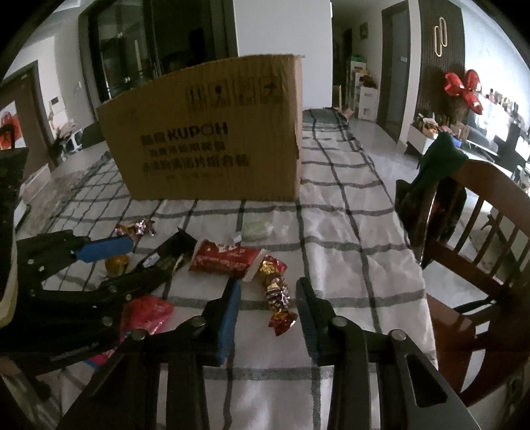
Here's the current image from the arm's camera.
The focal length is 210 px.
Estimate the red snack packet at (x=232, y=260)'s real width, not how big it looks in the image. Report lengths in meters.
0.022 meters
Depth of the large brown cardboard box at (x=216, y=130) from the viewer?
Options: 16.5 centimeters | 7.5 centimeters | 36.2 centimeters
16.5 centimeters
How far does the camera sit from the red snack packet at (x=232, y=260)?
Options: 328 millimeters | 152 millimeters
152 millimeters
